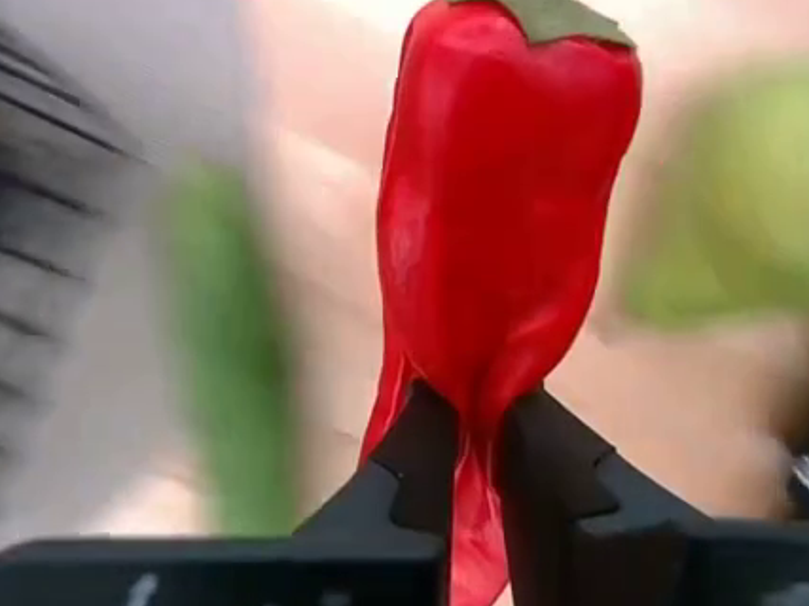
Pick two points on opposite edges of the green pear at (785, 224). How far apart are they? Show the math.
Actual size ~ 7.6 cm
Opposite edges: (778, 62), (790, 315)
Apparent size = sqrt((790 - 778)**2 + (315 - 62)**2) = 253 px
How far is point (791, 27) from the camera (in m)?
0.22
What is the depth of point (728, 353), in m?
0.24
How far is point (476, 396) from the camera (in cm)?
9.2
